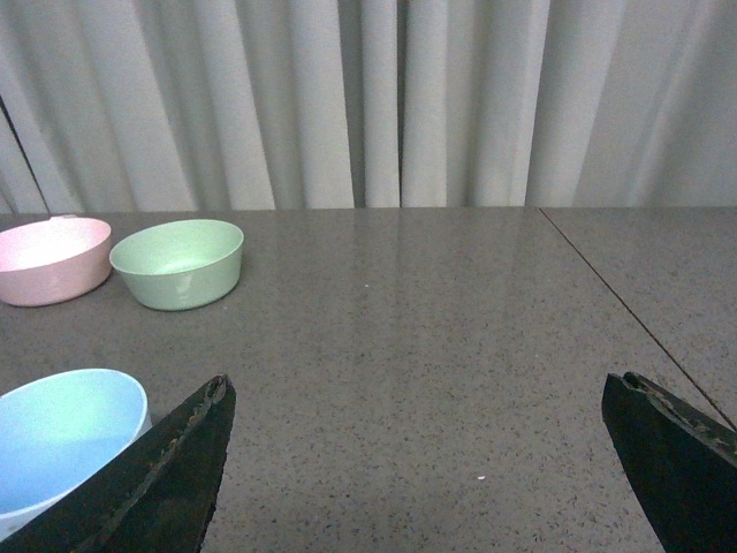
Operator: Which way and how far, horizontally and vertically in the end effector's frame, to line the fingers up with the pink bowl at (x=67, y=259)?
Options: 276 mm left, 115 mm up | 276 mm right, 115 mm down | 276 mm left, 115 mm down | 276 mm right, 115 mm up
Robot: 276 mm left, 115 mm down
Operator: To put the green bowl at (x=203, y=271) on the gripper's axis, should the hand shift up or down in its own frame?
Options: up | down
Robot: down
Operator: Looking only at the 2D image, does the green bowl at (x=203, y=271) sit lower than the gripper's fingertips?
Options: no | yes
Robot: no
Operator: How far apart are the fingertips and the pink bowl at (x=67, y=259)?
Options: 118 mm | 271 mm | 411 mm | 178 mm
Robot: 411 mm
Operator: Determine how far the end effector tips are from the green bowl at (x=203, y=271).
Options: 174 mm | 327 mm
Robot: 327 mm
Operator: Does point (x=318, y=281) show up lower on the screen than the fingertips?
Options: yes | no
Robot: no
